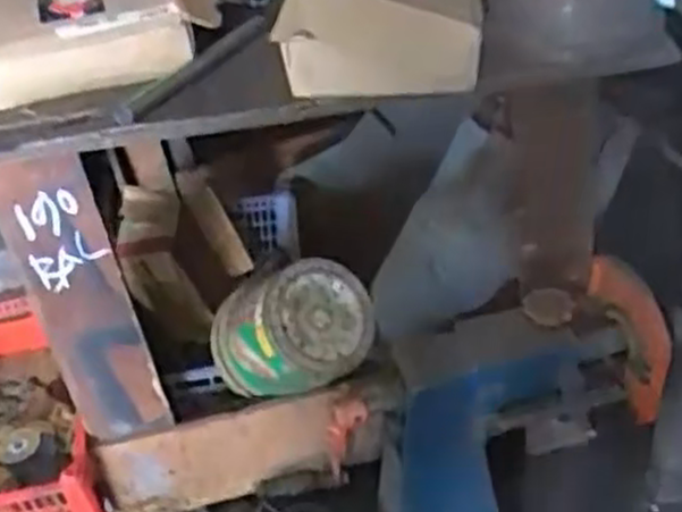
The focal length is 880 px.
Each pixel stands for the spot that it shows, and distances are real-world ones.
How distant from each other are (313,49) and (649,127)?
0.601m

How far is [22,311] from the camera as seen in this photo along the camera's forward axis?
1.527 meters

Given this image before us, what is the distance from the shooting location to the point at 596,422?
1.552 meters

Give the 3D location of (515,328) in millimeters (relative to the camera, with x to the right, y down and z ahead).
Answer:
(231, 96, 1163)

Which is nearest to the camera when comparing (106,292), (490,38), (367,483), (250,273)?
(490,38)

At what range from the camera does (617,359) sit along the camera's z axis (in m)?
1.165

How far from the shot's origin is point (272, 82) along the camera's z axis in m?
1.017

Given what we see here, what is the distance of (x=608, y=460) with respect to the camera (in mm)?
1551

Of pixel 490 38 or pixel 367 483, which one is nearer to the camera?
pixel 490 38

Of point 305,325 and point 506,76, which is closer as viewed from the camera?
point 506,76

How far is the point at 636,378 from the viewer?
112.6 cm

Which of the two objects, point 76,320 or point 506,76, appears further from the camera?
point 76,320

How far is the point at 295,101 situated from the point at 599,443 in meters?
0.929

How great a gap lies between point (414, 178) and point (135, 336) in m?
0.752

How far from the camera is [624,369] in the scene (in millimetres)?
1161

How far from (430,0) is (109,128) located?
0.388 metres

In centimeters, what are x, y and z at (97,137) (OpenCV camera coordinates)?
(-27.4, -13.3, 99.6)

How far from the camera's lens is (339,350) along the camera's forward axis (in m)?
1.292

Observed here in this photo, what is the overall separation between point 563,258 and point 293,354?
404mm

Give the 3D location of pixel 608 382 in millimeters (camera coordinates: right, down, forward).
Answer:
(358, 169, 1175)

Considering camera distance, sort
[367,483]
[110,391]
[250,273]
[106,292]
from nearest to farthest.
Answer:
[106,292]
[110,391]
[367,483]
[250,273]

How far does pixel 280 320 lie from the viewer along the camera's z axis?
1243mm

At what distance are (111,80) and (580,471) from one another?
3.439ft
